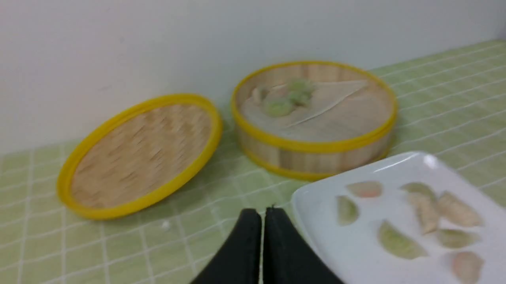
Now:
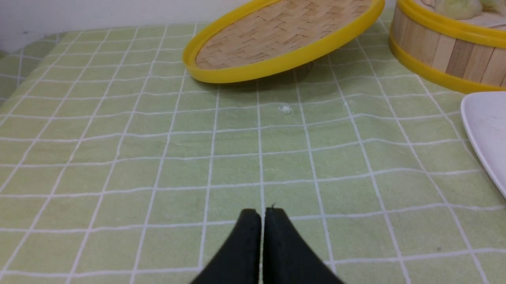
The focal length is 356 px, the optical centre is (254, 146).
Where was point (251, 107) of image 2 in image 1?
[134, 230]
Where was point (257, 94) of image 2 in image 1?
[138, 215]
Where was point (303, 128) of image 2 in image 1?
[183, 242]
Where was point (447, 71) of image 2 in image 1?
[280, 167]
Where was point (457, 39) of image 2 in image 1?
[279, 148]
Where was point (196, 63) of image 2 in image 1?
[72, 194]
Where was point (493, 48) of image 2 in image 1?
[304, 152]
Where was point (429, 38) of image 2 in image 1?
[262, 145]
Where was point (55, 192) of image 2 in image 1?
out of view
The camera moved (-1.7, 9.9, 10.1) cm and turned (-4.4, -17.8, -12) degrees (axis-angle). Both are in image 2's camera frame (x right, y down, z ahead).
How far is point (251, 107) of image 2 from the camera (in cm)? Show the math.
Same point in image 1: (134, 230)
Lens distortion: small
Without the rotation = (134, 230) rotated by (4.4, 17.8, 12) degrees = (238, 184)
Disparity in y = 184 - 107 = 77 px
Pixels from centre = 184 - 146 = 38 px
Depth = (focal length * move down - pixels from centre * move ahead) / disparity = (356 * 9.9 - 38 * 10.1) / 77 = (3524.4 - 383.8) / 77 = 3140.6 / 77 = 40.8 cm
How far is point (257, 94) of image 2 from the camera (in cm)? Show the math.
Same point in image 1: (138, 215)
Lens distortion: small
Without the rotation = (138, 215) rotated by (4.4, 17.8, 12) degrees = (244, 171)
Disparity in y = 171 - 94 = 77 px
Pixels from centre = 171 - 146 = 25 px
Depth = (focal length * move down - pixels from centre * move ahead) / disparity = (356 * 9.9 - 25 * 10.1) / 77 = (3524.4 - 252.5) / 77 = 3271.9 / 77 = 42.5 cm
